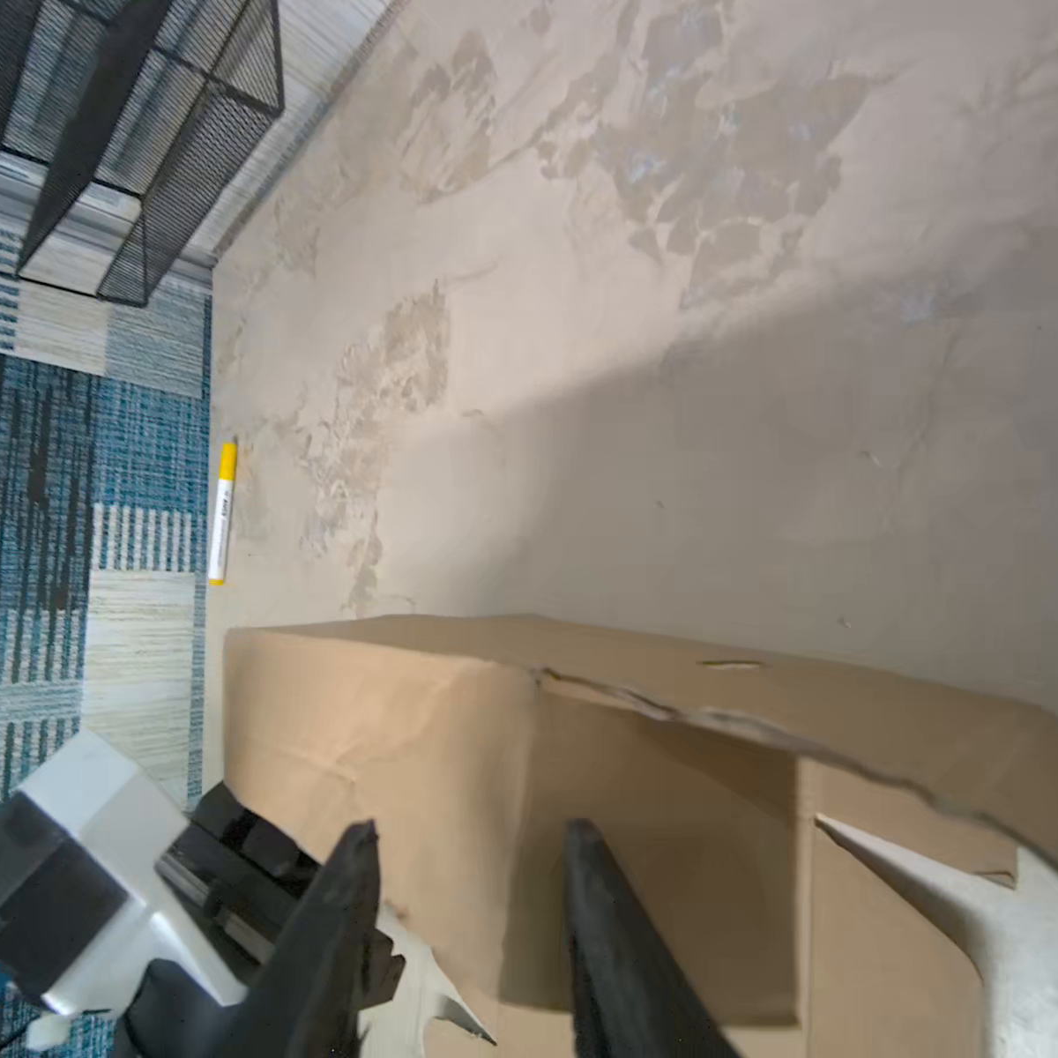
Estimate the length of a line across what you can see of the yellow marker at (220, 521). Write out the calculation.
Physical span: about 13.9 cm
Edges: (214, 585), (229, 443)
Span in the image = sqrt((229 - 214)^2 + (585 - 443)^2) = 143 px
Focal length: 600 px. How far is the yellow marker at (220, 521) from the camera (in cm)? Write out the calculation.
Depth = focal length * physical span / span in the image = 600 * 13.9 / 143 = 58.3 cm
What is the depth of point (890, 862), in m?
0.188
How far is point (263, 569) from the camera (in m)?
0.552
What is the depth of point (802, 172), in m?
0.225
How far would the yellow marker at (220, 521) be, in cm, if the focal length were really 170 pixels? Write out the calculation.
Depth = focal length * physical span / span in the image = 170 * 13.9 / 143 = 16.5 cm
